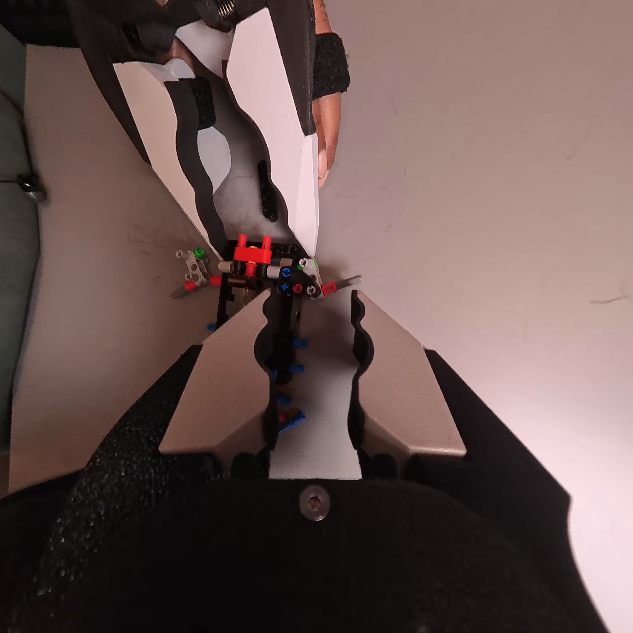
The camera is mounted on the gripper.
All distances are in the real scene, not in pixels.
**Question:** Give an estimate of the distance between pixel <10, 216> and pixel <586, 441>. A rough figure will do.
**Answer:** 43 centimeters

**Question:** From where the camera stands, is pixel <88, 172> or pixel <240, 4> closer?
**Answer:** pixel <240, 4>

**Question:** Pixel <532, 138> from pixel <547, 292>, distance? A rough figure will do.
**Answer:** 8 centimeters

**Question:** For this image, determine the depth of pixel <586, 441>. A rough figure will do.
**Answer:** 13 centimeters

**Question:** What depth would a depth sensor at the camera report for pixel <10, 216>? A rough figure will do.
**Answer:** 23 centimeters

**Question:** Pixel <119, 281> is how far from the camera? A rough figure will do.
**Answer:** 21 centimeters

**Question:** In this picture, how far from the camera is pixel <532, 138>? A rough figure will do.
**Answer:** 14 centimeters

